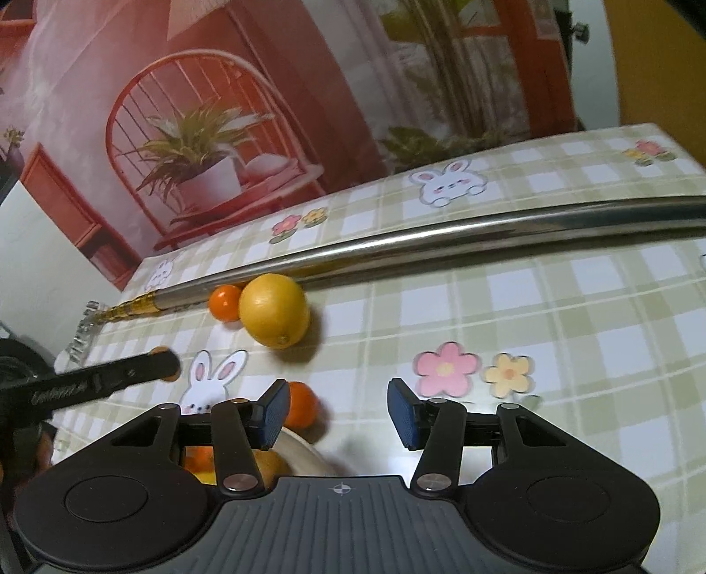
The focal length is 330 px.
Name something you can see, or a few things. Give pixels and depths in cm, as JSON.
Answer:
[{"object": "bowl", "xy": [305, 446], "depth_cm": 17.8}]

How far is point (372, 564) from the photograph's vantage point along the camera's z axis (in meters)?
0.038

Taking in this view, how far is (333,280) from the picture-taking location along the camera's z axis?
0.306m

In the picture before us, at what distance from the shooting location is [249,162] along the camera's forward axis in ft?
1.947

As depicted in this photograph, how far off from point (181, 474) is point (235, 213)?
711 mm

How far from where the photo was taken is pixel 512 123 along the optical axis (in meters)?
0.476

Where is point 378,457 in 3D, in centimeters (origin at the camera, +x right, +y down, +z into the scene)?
(2.3, 9.0, 18.8)

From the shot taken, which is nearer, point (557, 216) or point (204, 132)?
point (557, 216)

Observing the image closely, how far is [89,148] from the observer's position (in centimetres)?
52.3

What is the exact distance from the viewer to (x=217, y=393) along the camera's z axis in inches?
11.05

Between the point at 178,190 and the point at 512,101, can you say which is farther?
the point at 178,190

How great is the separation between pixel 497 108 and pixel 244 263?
0.505m

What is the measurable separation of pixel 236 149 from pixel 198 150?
0.084 meters

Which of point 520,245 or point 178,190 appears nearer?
point 520,245

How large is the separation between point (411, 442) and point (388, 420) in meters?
0.108

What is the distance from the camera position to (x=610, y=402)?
0.453 ft

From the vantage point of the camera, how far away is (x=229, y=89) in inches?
18.56

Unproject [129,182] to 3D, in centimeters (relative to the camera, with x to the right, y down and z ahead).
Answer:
(-49.1, -29.5, 60.9)
